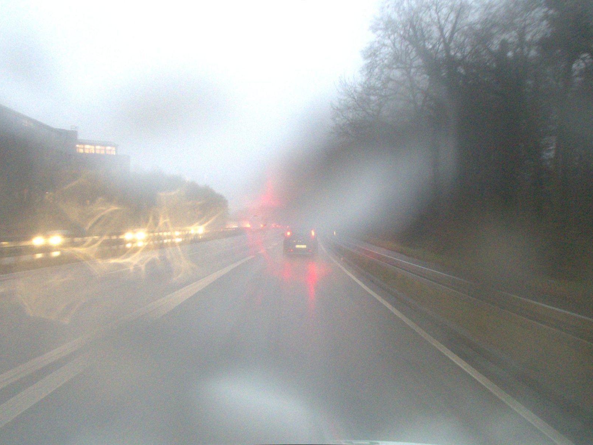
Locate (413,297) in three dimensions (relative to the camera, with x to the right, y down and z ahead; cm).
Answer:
(240, 147, 1230)

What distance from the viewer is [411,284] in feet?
48.1

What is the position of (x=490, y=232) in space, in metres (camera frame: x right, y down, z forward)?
(9.00, 0.44, 27.64)

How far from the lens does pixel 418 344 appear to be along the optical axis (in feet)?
26.1

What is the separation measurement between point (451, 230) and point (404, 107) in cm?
1513

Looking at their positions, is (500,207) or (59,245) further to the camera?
(59,245)

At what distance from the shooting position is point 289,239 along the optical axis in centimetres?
2724

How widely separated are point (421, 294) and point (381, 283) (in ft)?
11.3

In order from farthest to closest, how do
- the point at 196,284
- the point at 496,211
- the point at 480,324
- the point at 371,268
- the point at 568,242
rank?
1. the point at 496,211
2. the point at 371,268
3. the point at 568,242
4. the point at 196,284
5. the point at 480,324

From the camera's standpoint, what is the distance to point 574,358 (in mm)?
6362

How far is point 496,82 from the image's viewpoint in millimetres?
26683

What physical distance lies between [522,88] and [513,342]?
26222 mm

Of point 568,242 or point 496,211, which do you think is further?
point 496,211

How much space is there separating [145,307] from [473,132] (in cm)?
1507

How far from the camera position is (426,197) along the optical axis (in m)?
52.1

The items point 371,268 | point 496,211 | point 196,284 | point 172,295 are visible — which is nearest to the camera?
point 172,295

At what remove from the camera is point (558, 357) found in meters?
6.40

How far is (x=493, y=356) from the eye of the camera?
7.06m

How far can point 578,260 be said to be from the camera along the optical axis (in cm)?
1732

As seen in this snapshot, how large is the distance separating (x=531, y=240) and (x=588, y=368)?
15.0m

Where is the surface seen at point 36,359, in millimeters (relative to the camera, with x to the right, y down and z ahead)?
(-2749, 1380, 6347)

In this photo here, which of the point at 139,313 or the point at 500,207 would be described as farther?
the point at 500,207

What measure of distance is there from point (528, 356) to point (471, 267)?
1606cm
